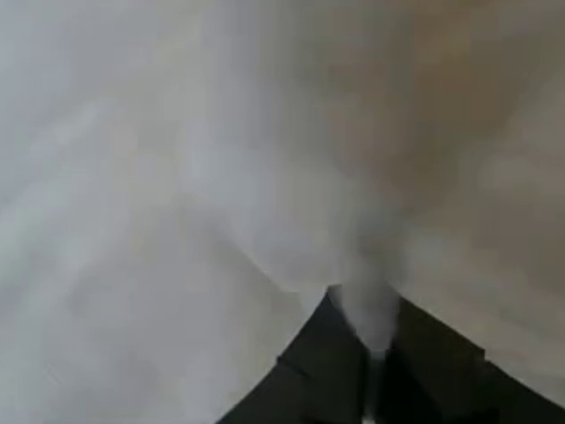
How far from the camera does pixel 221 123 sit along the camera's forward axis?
0.194 m

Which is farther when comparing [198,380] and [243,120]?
[243,120]

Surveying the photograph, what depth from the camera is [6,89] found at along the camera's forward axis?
0.199 m

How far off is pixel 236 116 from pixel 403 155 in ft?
0.188

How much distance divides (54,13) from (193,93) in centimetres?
6.2

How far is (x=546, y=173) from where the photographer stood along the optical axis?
0.604 ft

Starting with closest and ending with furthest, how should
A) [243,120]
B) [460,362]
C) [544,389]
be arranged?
1. [460,362]
2. [544,389]
3. [243,120]

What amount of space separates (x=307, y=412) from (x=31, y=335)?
0.433 feet

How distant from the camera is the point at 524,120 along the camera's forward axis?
0.626 ft

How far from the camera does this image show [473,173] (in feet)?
0.612

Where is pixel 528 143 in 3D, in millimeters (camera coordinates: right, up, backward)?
(82, 23, -188)

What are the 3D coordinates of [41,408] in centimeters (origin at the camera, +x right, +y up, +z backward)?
(-6.6, -5.5, -16.1)

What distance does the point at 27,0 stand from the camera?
8.39 inches

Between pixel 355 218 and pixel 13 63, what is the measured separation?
12.9cm

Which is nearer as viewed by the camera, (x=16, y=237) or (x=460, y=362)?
(x=460, y=362)

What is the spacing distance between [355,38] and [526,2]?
0.207 ft

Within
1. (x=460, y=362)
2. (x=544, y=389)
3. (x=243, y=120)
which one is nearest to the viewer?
(x=460, y=362)

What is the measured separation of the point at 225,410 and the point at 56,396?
0.155 ft

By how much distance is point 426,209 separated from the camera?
0.603ft

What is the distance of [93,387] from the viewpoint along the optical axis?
0.536 ft

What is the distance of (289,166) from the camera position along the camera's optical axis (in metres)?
0.189

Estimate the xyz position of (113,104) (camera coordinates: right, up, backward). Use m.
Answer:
(-0.057, 0.036, -0.198)
